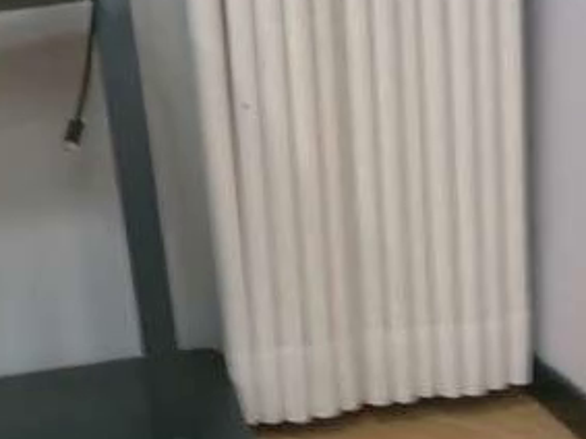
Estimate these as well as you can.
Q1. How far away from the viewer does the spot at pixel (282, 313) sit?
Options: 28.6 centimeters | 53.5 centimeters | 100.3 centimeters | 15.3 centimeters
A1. 100.3 centimeters

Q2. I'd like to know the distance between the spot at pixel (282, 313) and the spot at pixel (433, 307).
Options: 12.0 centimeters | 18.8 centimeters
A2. 18.8 centimeters

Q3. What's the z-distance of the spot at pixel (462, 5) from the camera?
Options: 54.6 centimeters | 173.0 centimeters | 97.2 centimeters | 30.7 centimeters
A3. 97.2 centimeters

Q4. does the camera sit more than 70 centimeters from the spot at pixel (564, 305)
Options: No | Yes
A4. Yes

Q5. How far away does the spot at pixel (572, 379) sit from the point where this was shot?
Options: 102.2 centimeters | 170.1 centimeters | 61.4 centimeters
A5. 102.2 centimeters

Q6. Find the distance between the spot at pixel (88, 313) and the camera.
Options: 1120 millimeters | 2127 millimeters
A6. 1120 millimeters

